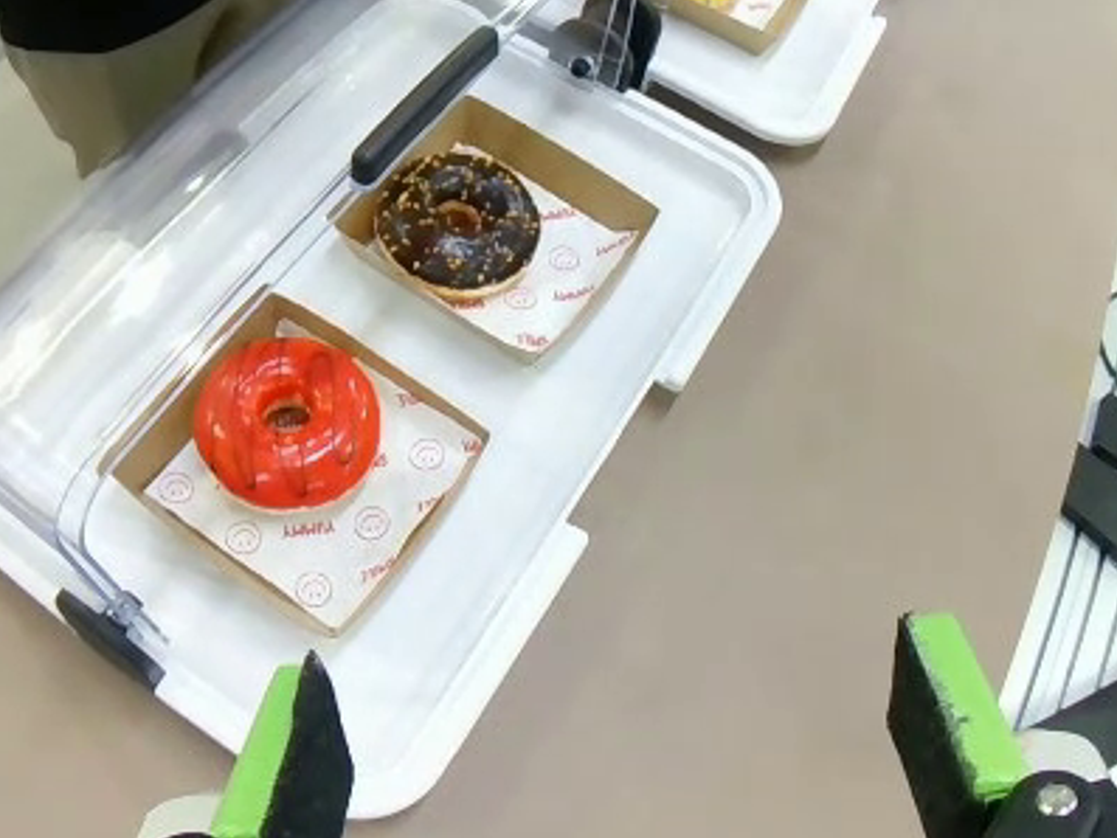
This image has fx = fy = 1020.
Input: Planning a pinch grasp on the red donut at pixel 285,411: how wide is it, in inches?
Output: My estimate is 3.5 in.
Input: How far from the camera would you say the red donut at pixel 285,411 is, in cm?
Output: 50.0 cm or so.
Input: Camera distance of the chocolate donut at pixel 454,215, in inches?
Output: Around 22.4 in.
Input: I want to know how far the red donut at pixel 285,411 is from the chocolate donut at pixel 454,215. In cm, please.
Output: Roughly 15.1 cm.
